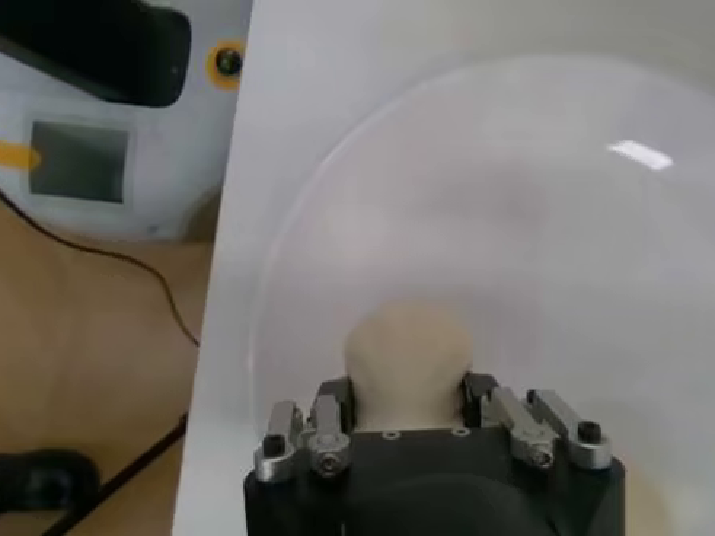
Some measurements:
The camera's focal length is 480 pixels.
[INFO] depth at the point at column 21, row 89: 0.818 metres
[INFO] camera-to-point at column 600, row 257 distance: 0.257 metres
[INFO] camera depth of the point at column 54, row 321: 1.054 metres
